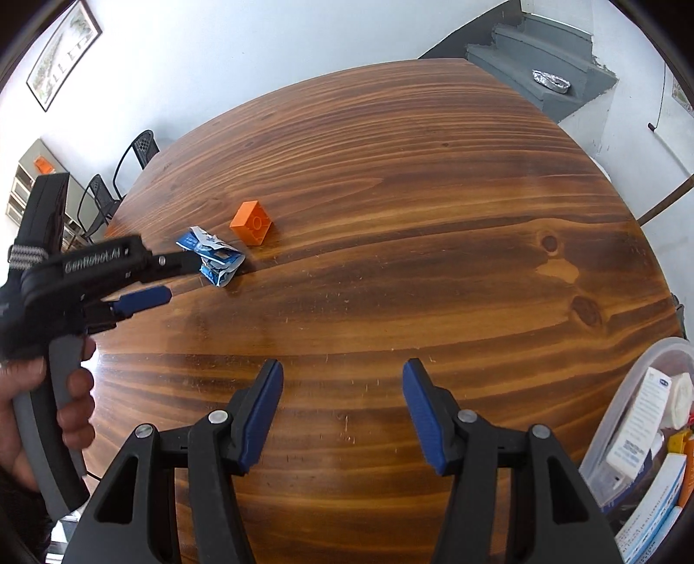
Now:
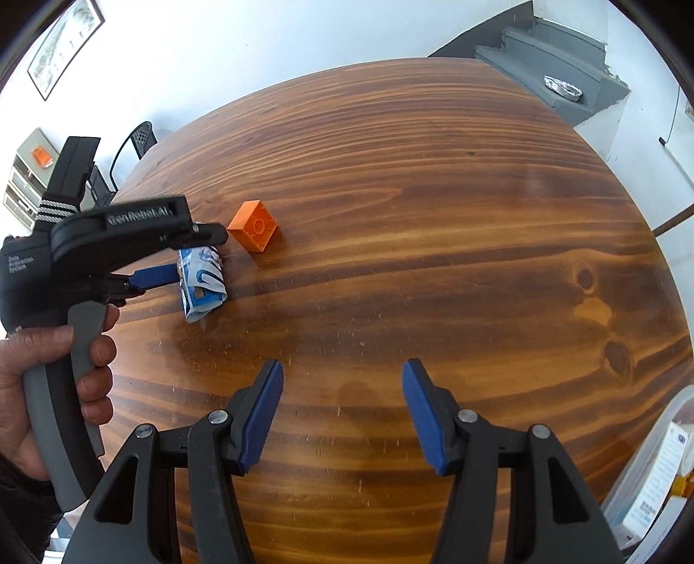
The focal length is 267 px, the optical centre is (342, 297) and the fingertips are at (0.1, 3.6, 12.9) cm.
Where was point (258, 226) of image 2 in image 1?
[256, 223]
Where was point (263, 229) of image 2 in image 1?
[260, 225]
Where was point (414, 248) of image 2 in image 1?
[391, 224]
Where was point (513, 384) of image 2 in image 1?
[479, 330]
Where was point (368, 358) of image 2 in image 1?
[351, 311]
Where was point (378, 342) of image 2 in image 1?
[359, 299]
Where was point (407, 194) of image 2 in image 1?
[387, 182]
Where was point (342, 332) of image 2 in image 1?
[330, 293]
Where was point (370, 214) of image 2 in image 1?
[356, 199]
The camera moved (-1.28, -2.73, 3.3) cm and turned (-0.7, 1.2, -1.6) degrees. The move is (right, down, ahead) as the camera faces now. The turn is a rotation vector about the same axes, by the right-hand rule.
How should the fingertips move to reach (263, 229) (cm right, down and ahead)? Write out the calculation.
Match in image 1: (260, 225)
Lens distortion: too large to triangulate
Depth by eye ≈ 20.4 cm
Right of the camera ≈ -6.3 cm
Down from the camera ≈ -5.5 cm
Offset = (right, down, depth) − fingertips = (-6.3, -5.5, 20.4) − (0.1, 3.6, 12.9) = (-6.4, -9.1, 7.5) cm
Between the fingers? no
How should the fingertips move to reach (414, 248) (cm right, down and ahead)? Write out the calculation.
Match in image 1: (391, 224)
Lens distortion: small
Corrected for the turn = (391, 224) rotated by (0.7, -1.2, 1.6) degrees = (387, 222)
Parallax in x = 387 − 414 = -27 px
Pixels from centre = 387 − 342 = 45 px
Depth = (focal length × move right − pixels from centre × move ahead) ÷ parallax = (267 × (-1.28) − 45 × 3.3) ÷ (-27) = (-341.76 − 148.5) ÷ (-27) = -490.26 ÷ (-27) = 18.2 cm
Right of the camera ≈ 5.1 cm
Down from the camera ≈ -3.4 cm
Offset = (right, down, depth) − fingertips = (5.1, -3.4, 18.2) − (0.1, 3.6, 12.9) = (5.0, -7.0, 5.3) cm
Between the fingers? no
